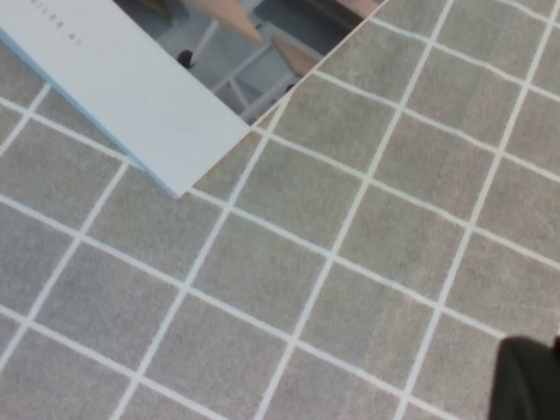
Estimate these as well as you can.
Q: Which is nearer to the camera, would you say: pixel (517, 375) or the book near (117, 1)?
A: pixel (517, 375)
Q: Work out how far pixel (187, 24) is from the camera's viewpoint.
A: 0.323 meters
Q: At what distance from the camera does pixel (250, 96) appear?
A: 0.317 meters
Q: So how far away from us is pixel (233, 342) in this picture?
A: 0.283 meters
Q: What's the z-distance of pixel (389, 104) from the camera?
A: 0.326 meters
